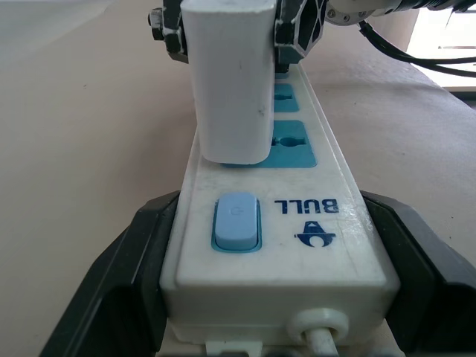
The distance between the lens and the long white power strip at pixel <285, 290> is 7 cm.
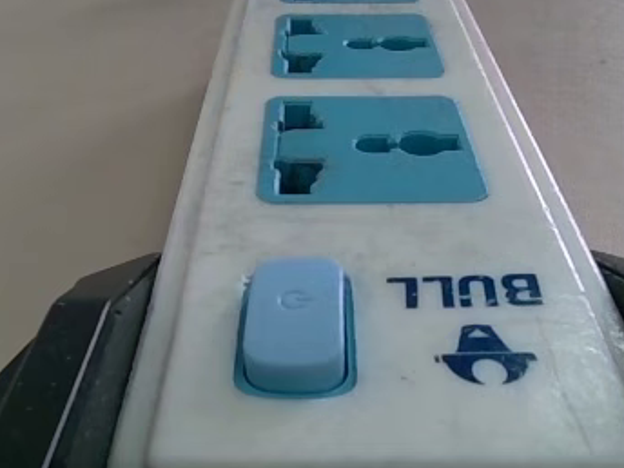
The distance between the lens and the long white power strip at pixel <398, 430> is 7 cm.
